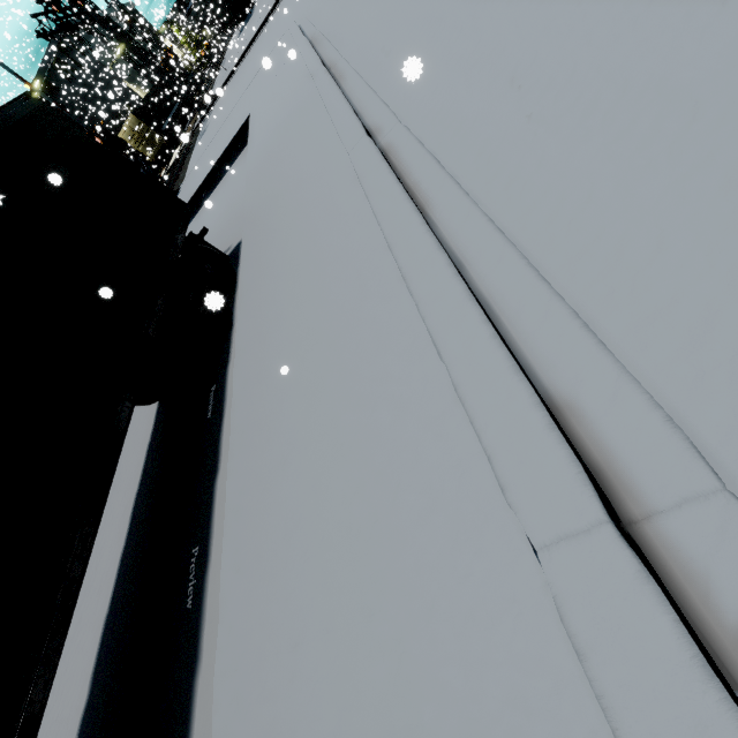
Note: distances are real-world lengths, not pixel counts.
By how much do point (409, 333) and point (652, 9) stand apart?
2991 mm

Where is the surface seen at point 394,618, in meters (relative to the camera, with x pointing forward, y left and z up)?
(1.89, -0.13, -1.28)

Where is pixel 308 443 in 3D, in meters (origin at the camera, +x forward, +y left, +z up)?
(2.98, 0.49, -0.60)

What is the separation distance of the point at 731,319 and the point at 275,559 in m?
3.02

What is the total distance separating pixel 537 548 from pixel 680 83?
2933mm

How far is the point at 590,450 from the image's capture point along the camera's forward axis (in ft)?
5.83

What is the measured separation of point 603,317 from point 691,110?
4.61ft

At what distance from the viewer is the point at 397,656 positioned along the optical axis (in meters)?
1.81

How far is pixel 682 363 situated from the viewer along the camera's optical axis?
1.73 m

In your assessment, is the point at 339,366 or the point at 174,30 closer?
the point at 339,366

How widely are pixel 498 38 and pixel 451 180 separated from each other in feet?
6.74

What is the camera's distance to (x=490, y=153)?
3.30m

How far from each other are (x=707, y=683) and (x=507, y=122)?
152 inches

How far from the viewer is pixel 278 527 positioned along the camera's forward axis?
110 inches

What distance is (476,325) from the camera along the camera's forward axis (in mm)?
2264

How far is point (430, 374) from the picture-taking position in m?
2.39

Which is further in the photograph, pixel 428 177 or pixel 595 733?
pixel 428 177

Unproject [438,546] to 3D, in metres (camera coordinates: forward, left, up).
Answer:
(1.90, -0.36, -0.91)

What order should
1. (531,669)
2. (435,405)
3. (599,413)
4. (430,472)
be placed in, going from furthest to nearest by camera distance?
(435,405)
(430,472)
(599,413)
(531,669)

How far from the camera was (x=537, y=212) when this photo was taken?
8.83ft

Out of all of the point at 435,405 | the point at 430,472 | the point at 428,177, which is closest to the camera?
the point at 430,472

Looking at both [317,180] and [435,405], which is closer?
[435,405]

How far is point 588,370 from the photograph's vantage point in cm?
194
